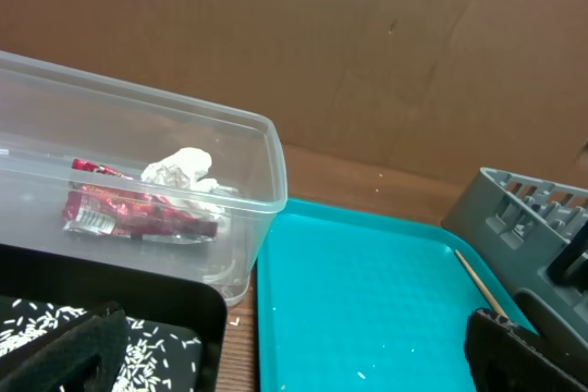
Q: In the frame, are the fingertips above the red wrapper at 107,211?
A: No.
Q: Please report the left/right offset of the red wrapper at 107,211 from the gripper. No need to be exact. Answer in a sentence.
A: Lining my fingers up with the red wrapper at 107,211 takes a sideways move of 0.13 metres left.
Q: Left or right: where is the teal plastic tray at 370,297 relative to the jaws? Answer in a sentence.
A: To center on the teal plastic tray at 370,297, the arm must translate right.
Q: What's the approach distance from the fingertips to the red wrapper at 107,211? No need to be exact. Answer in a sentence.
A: The remaining forward travel before the fingers are even with the red wrapper at 107,211 is 0.13 metres.
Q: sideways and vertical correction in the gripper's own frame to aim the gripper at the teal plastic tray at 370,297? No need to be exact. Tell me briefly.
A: Shift 0.07 metres right and 0.18 metres down.
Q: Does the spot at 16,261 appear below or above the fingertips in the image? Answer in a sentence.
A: The spot at 16,261 appears above the fingertips in the image.
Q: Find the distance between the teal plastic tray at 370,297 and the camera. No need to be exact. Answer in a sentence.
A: The estimated depth of the teal plastic tray at 370,297 from the camera is 0.36 metres.
